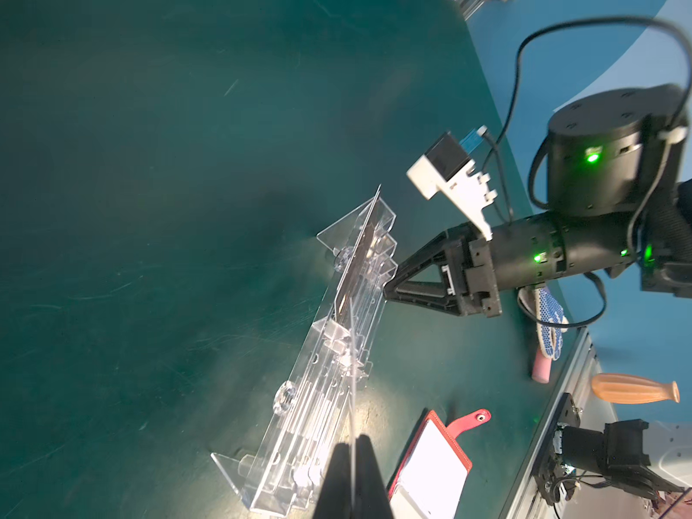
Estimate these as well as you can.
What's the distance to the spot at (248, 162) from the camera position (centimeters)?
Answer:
26.7 cm.
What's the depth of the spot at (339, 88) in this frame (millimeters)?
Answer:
347 mm.
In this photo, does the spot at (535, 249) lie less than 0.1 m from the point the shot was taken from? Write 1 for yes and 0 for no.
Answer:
0
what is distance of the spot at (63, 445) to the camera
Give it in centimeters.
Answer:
16.9 cm.
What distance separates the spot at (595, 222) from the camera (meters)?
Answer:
0.206 m.
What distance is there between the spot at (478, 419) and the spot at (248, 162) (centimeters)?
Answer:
39.5 cm.
